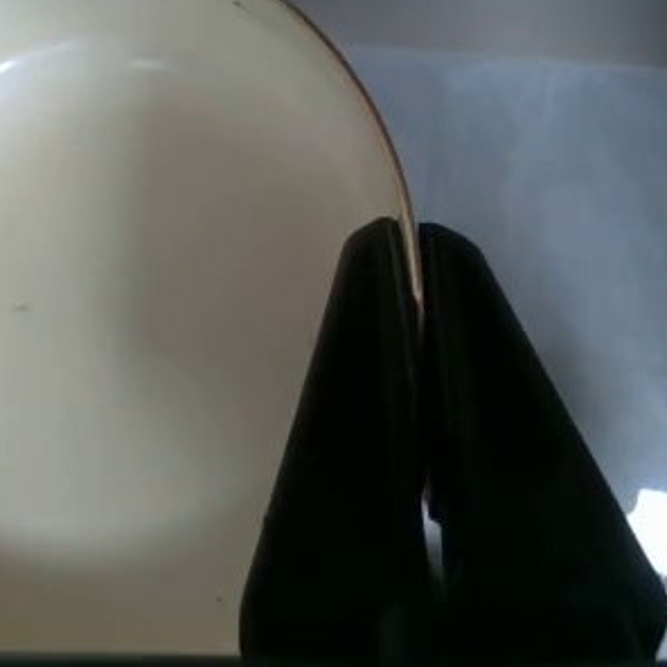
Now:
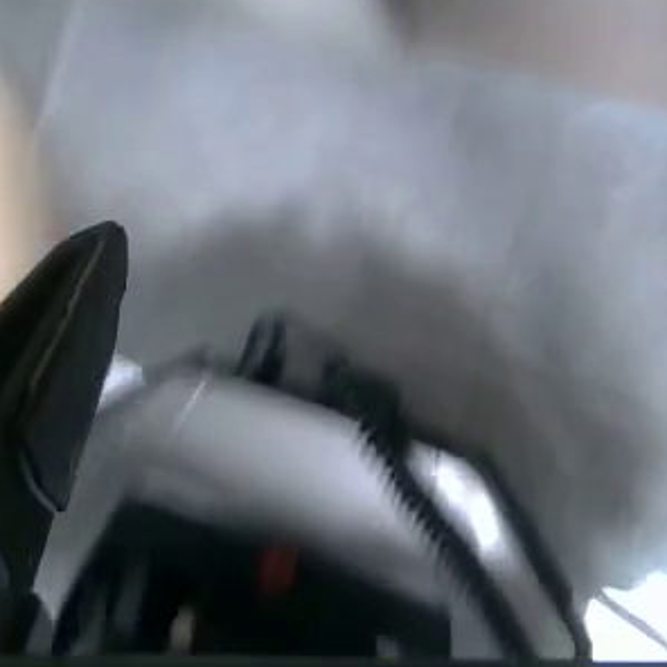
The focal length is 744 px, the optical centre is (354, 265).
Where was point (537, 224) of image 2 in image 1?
[439, 195]
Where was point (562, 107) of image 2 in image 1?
[440, 71]
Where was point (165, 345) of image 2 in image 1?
hidden
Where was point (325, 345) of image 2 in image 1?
hidden
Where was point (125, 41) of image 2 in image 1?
out of view
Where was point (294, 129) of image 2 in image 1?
hidden
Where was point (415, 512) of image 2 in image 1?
hidden
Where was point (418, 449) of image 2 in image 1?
hidden
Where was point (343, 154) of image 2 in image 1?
hidden
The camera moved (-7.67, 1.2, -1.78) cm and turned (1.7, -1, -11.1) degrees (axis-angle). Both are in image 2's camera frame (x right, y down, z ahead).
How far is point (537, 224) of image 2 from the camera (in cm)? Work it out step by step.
Same point in image 1: (439, 195)
Lens distortion: small
With the camera's turn undone = (439, 195) rotated by (-1.7, 1, 11.1) degrees = (462, 236)
Shift in x = 462 - 537 = -75 px
Pixels from centre = 462 - 354 = 108 px
Depth = (focal length * move right - pixels from centre * move ahead) / shift = (744 * (-7.67) - 108 * (-1.78)) / (-75) = (-5706.48 - (-192.24)) / (-75) = -5514.24 / (-75) = 73.5 cm
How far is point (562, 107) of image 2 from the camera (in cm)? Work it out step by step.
Same point in image 1: (440, 71)
Lens distortion: small
With the camera's turn undone = (440, 71) rotated by (-1.7, 1, 11.1) degrees = (486, 115)
Shift in x = 486 - 562 = -76 px
Pixels from centre = 486 - 354 = 132 px
Depth = (focal length * move right - pixels from centre * move ahead) / shift = (744 * (-7.67) - 132 * (-1.78)) / (-76) = (-5706.48 - (-234.96)) / (-76) = -5471.52 / (-76) = 72.0 cm
